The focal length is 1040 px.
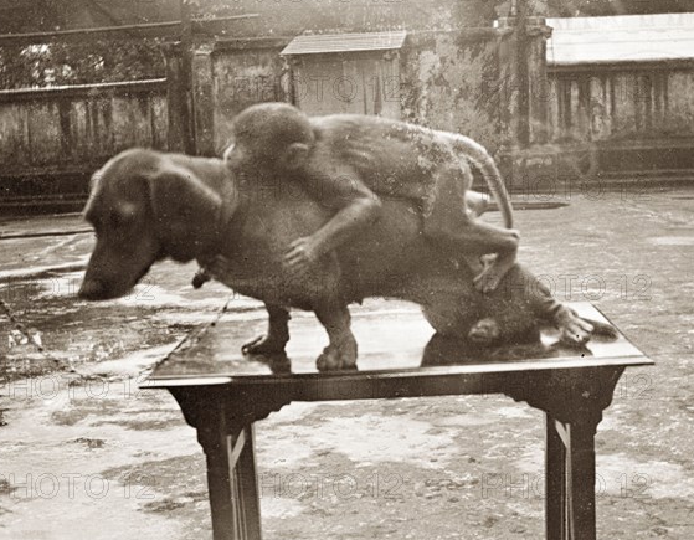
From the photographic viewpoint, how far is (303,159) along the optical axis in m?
2.18

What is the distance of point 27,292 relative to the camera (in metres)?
7.42

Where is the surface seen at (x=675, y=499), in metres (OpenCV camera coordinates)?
(1.04, 0.73, 3.29)

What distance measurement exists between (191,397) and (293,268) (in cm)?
37

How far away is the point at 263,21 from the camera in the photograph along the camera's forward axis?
47.8 feet

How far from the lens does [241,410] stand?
2.23m

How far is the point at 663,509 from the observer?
3220 mm

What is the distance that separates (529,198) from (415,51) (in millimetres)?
2405

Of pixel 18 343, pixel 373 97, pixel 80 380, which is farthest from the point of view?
pixel 373 97

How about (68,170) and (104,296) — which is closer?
(104,296)

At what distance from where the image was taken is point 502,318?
2301mm

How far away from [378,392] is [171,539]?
131 cm

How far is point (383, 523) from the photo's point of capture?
323 centimetres

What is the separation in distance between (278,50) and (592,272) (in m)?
7.35

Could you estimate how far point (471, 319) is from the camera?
7.60ft

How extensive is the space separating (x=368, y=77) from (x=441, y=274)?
10.4 meters

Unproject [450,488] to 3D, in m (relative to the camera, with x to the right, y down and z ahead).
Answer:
(0.34, 0.73, 3.47)

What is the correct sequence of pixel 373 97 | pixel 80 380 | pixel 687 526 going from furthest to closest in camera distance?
pixel 373 97 > pixel 80 380 > pixel 687 526

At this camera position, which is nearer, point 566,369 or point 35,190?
point 566,369

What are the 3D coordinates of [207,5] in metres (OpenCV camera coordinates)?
(-1.92, -3.65, 14.33)

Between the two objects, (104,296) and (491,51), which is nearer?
(104,296)

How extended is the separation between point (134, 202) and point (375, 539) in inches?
59.4

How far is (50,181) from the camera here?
44.5 ft
